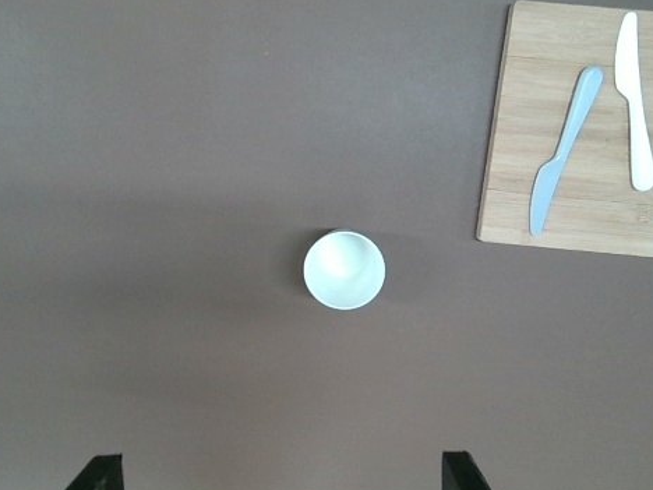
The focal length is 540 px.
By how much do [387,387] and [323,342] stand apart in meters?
0.091

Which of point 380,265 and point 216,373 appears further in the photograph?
point 216,373

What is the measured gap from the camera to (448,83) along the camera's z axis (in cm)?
55.7

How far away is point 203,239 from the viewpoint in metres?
0.588

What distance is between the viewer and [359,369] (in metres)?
0.612

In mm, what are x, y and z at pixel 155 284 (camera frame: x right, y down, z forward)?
(-190, 44, 597)

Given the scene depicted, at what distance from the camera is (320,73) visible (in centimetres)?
55.6

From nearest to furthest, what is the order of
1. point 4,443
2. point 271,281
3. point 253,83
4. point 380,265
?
1. point 380,265
2. point 253,83
3. point 271,281
4. point 4,443

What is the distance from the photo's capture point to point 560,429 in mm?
622

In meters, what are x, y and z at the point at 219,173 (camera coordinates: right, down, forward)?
(-0.114, -0.075, 0.575)

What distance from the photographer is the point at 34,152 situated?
57.3 cm

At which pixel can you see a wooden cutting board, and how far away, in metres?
(623, 137), 0.553 metres

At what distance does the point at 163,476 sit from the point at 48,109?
1.443 feet

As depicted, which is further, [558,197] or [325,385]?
[325,385]

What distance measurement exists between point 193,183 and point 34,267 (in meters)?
0.206

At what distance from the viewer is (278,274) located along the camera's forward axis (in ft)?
1.948

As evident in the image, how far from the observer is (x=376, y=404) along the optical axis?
0.620 metres

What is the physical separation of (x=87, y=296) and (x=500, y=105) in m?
0.489
